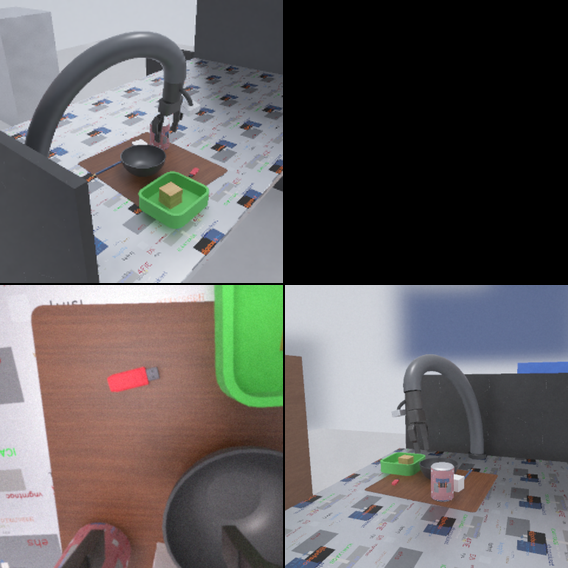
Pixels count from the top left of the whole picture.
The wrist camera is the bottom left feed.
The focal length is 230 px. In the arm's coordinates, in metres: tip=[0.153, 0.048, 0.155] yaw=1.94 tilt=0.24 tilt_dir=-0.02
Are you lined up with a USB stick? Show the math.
USB stick: at (132, 378)
Where the gripper would land: (172, 464)
Error right in the picture ~ -0.039 m
Error up in the picture ~ 0.094 m
Picture right, in the arm's axes = (cos(yaw), sin(yaw)) = (cos(1.94), sin(1.94)) = (-0.361, 0.933)
Picture up, in the arm's axes = (-sin(yaw), cos(yaw)) = (-0.933, -0.361)
Move = error right * picture right + error up * picture up = -0.039 * (-0.361, 0.933) + 0.094 * (-0.933, -0.361) = (-0.074, -0.070) m
Goal = tip + move = (0.153, 0.048) + (-0.074, -0.070) = (0.079, -0.022) m
Length of the move = sqrt((-0.074)**2 + (-0.070)**2) = 0.102 m
Lined up (within 0.02 m)? 0.102 >= 0.02, so no
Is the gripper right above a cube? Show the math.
Cube: at (164, 565)
Where the gripper would land: (172, 464)
Error right in the picture ~ -0.008 m
Error up in the picture ~ -0.105 m
Picture right, in the arm's axes = (cos(yaw), sin(yaw)) = (cos(1.94), sin(1.94)) = (-0.361, 0.933)
Picture up, in the arm's axes = (-sin(yaw), cos(yaw)) = (-0.933, -0.361)
Move = error right * picture right + error up * picture up = -0.008 * (-0.361, 0.933) + (-0.105) * (-0.933, -0.361) = (0.101, 0.030) m
Goal = tip + move = (0.153, 0.048) + (0.101, 0.030) = (0.254, 0.078) m
Length of the move = sqrt(0.101**2 + 0.030**2) = 0.105 m
Lined up (within 0.02 m)? 0.105 >= 0.02, so no
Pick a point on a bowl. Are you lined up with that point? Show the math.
Bowl: at (253, 503)
Where the gripper would land: (172, 464)
Error right in the picture ~ 0.091 m
Error up in the picture ~ -0.044 m
Picture right, in the arm's axes = (cos(yaw), sin(yaw)) = (cos(1.94), sin(1.94)) = (-0.361, 0.933)
Picture up, in the arm's axes = (-sin(yaw), cos(yaw)) = (-0.933, -0.361)
Move = error right * picture right + error up * picture up = 0.091 * (-0.361, 0.933) + (-0.044) * (-0.933, -0.361) = (0.008, 0.101) m
Goal = tip + move = (0.153, 0.048) + (0.008, 0.101) = (0.161, 0.149) m
Length of the move = sqrt(0.008**2 + 0.101**2) = 0.101 m
Lined up (within 0.02 m)? 0.101 >= 0.02, so no
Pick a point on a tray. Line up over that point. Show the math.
Tray: at (266, 356)
Where the gripper would land: (172, 464)
Error right in the picture ~ 0.091 m
Error up in the picture ~ 0.114 m
Picture right, in the arm's axes = (cos(yaw), sin(yaw)) = (cos(1.94), sin(1.94)) = (-0.361, 0.933)
Picture up, in the arm's axes = (-sin(yaw), cos(yaw)) = (-0.933, -0.361)
Move = error right * picture right + error up * picture up = 0.091 * (-0.361, 0.933) + 0.114 * (-0.933, -0.361) = (-0.139, 0.044) m
Goal = tip + move = (0.153, 0.048) + (-0.139, 0.044) = (0.014, 0.092) m
Length of the move = sqrt((-0.139)**2 + 0.044**2) = 0.146 m
Lined up before the move (within 0.02 m)? 0.146 >= 0.02, so no
